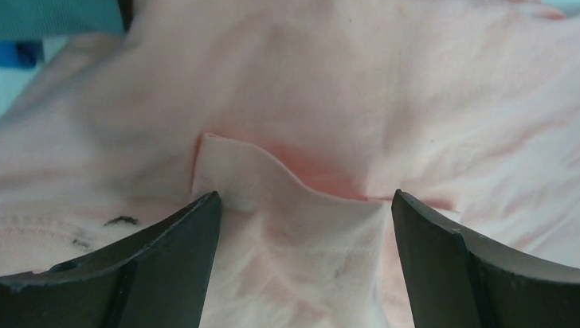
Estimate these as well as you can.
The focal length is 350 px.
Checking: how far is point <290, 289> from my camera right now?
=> About 17 centimeters.
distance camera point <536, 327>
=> About 5 centimeters.
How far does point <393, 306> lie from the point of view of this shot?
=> About 20 centimeters.
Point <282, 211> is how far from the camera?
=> About 16 centimeters.
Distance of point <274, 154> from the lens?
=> About 16 centimeters.
